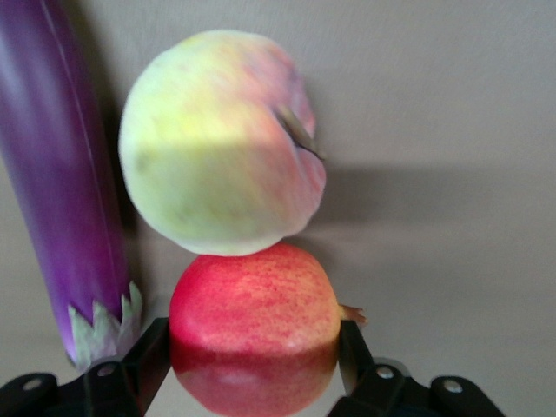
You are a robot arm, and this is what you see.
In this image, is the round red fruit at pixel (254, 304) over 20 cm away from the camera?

No.

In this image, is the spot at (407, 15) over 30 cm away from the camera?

No.

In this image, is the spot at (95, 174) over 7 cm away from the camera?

Yes.

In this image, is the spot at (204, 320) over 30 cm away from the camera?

No.

